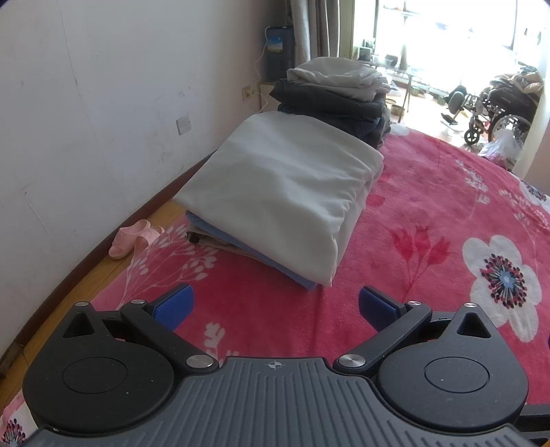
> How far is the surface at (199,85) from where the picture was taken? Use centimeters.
~113.0 cm.
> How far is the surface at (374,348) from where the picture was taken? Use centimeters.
~6.8 cm.
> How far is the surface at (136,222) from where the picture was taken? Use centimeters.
~112.6 cm.
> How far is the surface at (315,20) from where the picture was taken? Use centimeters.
~116.2 cm.
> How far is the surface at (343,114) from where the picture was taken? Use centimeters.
~47.3 cm.
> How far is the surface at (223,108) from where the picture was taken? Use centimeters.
~134.5 cm.
